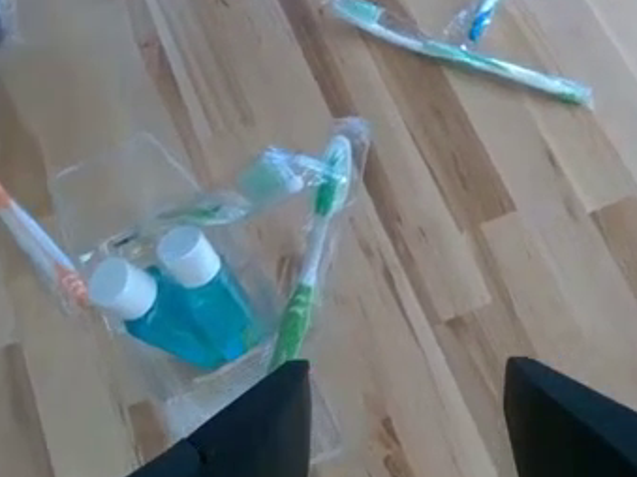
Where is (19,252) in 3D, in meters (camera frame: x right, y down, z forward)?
(-0.174, 0.009, 0.367)

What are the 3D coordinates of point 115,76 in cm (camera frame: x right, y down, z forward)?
(-13.3, -10.7, 41.7)

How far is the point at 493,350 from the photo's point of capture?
0.35 metres

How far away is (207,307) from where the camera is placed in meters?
0.29

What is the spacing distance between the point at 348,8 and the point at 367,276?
19.4 centimetres

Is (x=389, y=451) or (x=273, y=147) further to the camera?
(x=273, y=147)

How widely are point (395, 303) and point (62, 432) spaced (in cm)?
19.8

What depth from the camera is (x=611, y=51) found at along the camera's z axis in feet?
1.46

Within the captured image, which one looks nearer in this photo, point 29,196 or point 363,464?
point 363,464

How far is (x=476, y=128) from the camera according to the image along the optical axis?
0.41m

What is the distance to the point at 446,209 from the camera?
38.9 cm

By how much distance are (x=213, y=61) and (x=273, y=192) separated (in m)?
0.24

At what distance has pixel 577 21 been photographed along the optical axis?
0.45m

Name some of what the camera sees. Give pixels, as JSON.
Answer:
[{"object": "green toothbrush", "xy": [309, 260]}]

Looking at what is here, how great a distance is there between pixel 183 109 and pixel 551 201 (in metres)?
0.25

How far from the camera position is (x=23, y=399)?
335 mm

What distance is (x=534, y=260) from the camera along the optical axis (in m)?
0.38

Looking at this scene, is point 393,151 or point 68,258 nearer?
point 68,258
